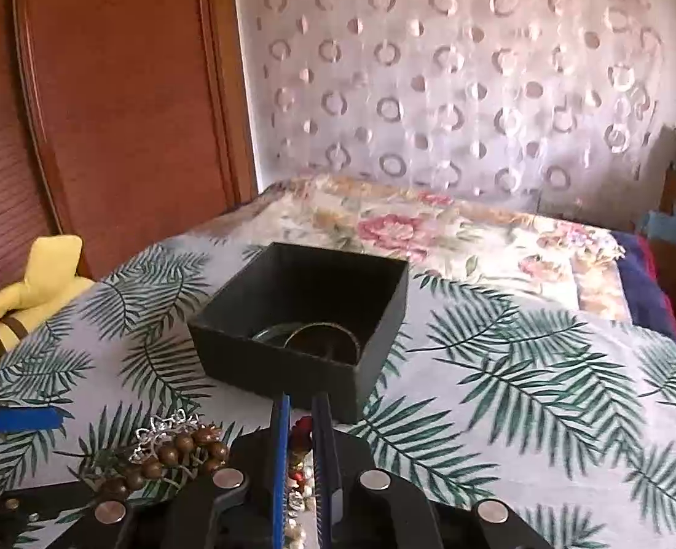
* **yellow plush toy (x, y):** (19, 309)
